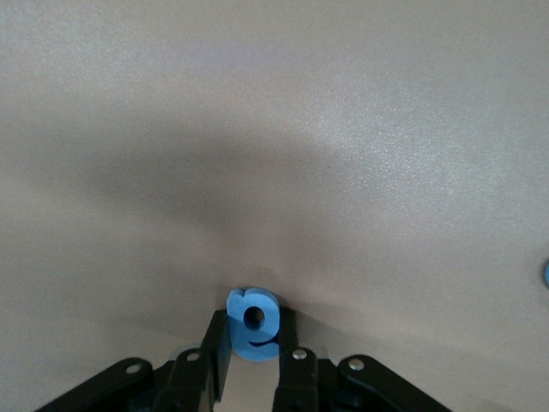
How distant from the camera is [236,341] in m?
0.147

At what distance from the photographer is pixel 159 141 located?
14.7cm

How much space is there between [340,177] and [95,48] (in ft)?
0.396

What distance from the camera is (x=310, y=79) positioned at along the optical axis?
0.140 meters

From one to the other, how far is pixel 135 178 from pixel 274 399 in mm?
110

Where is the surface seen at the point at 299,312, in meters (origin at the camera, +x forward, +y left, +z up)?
(0.155, -0.011, -0.049)

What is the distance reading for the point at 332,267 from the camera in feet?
0.497

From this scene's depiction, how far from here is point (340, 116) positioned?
0.142 m

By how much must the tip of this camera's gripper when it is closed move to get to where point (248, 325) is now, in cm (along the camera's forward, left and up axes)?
(-1.6, 0.2, 0.7)

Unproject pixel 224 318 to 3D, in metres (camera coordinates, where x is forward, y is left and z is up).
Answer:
(0.149, 0.023, -0.050)

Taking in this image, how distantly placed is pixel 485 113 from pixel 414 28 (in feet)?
0.151

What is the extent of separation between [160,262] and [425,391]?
5.54 inches

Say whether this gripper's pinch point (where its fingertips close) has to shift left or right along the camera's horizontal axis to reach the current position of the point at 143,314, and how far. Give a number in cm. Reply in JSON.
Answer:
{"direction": "left", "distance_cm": 5.3}

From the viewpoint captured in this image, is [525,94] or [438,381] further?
[438,381]

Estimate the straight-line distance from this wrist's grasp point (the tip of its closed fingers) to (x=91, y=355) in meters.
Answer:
0.083

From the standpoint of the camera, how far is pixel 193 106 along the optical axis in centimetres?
14.4

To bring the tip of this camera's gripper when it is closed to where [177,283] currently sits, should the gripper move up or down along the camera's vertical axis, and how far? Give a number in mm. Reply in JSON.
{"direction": "up", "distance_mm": 24}

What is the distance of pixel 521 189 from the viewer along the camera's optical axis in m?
0.142

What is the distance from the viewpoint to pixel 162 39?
0.141 metres

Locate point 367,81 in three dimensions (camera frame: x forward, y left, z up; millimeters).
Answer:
(139, -38, 53)

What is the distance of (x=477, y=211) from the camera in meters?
0.145

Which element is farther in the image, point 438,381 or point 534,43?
point 438,381

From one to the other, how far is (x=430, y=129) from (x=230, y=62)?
0.294 feet
